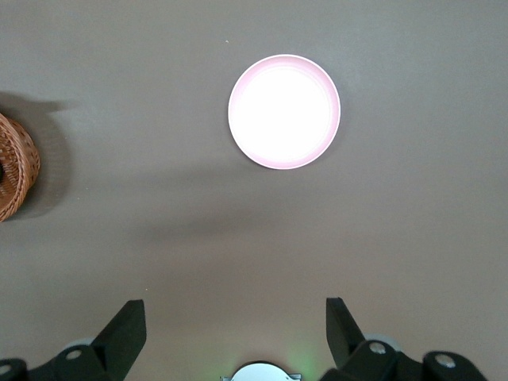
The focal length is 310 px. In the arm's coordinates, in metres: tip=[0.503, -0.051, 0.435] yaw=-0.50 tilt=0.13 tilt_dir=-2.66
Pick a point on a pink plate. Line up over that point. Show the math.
Pink plate: at (284, 111)
Spot straight below the gripper: (264, 171)
Offset right in the picture ≈ 0.036 m
Offset up in the picture ≈ 0.111 m
Picture right, in the arm's axes = (cos(yaw), sin(yaw)) = (cos(-0.50), sin(-0.50)) = (0.878, -0.479)
Picture up, in the arm's axes = (-sin(yaw), cos(yaw)) = (0.479, 0.878)
Move = offset right × picture right + offset up × picture up = 0.036 × (0.878, -0.479) + 0.111 × (0.479, 0.878) = (0.085, 0.080) m
Goal = tip + move = (0.503, -0.051) + (0.085, 0.080) = (0.588, 0.029) m
Length of the move = √(0.085² + 0.080²) = 0.117 m
Already lined up (within 0.02 m)? 0.117 ≥ 0.02, so no
